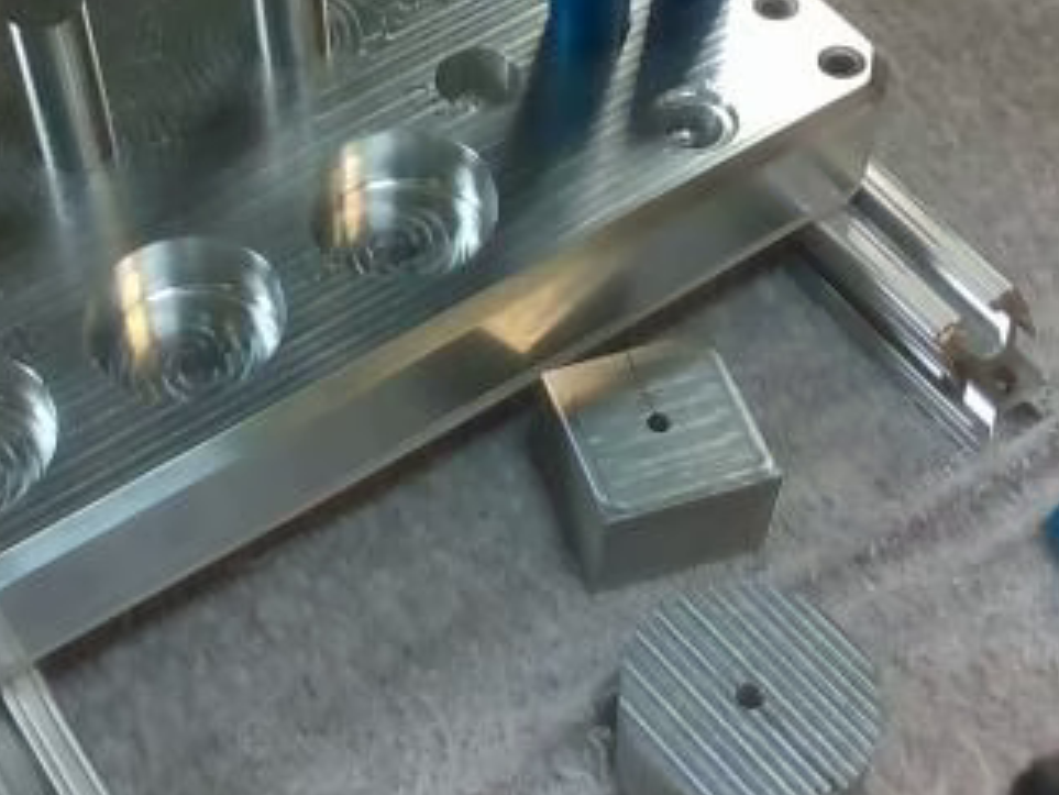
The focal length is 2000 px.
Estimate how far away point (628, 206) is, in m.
0.42
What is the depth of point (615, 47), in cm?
44.5
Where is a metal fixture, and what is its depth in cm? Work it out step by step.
Pixel: (658, 470)
Opposite edges: (629, 350), (683, 564)
Size in pixels = sqrt((683 - 629)^2 + (564 - 350)^2) = 221 px
True size: about 4.7 cm
Distance = focal length * true size / size in pixels = 2000 * 4.7 / 221 = 42.5 cm
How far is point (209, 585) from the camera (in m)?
0.43
